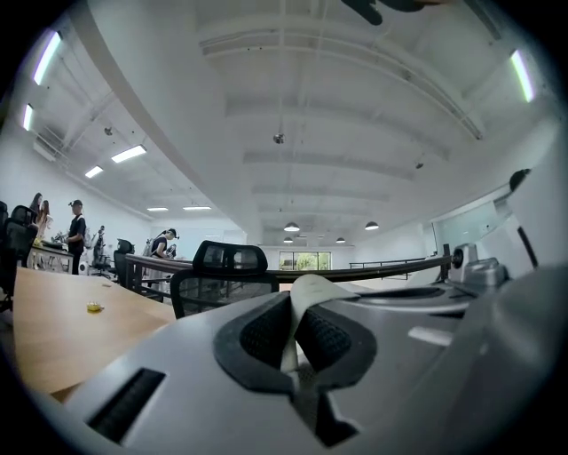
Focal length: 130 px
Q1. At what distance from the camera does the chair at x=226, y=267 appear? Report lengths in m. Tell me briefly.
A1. Maybe 0.62 m.

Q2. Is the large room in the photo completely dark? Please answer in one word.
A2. No

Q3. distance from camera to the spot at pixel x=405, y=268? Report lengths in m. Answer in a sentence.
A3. I'd estimate 0.86 m.

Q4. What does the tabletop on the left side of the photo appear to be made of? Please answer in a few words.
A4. Light-coloured wood

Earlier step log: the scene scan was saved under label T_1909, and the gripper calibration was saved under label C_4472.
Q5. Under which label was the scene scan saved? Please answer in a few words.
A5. Label T_1909

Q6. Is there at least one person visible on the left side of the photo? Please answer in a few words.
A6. Yes, there is.

